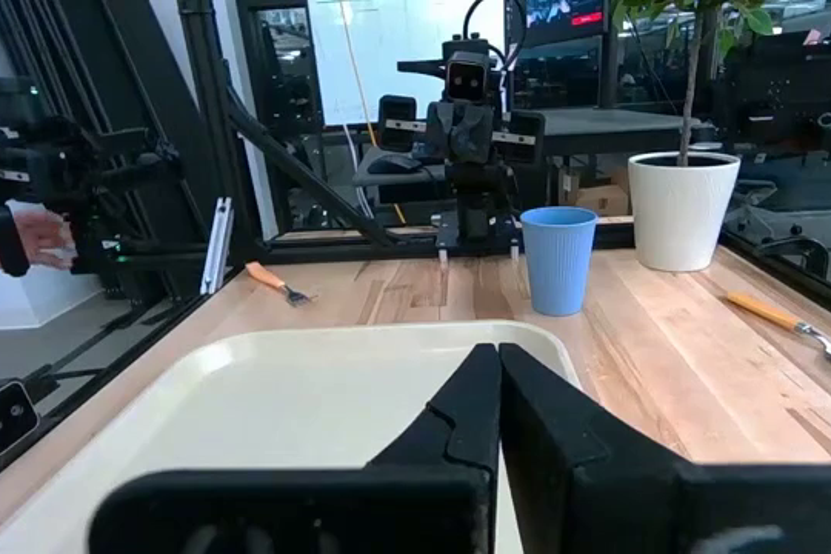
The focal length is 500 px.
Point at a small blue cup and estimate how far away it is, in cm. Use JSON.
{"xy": [559, 228], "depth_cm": 50.4}
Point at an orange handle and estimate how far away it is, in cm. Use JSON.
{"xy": [760, 308], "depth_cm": 52.4}
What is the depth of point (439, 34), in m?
2.760
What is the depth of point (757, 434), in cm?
35.3
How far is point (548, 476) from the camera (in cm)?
6.8
